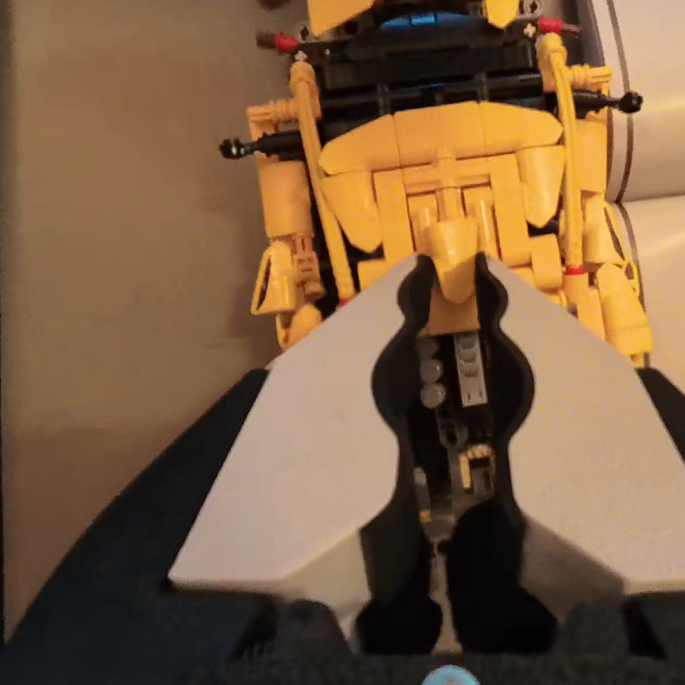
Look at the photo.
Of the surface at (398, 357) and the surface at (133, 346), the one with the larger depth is the surface at (133, 346).
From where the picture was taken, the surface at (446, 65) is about 17.2 cm away.
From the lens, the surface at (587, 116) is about 16.7 cm away.
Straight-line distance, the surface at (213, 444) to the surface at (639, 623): 6.1 cm.
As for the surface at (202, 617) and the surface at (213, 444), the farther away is the surface at (213, 444).
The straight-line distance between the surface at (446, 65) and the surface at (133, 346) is 15.7 cm.
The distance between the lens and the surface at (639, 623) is 5.7 cm.
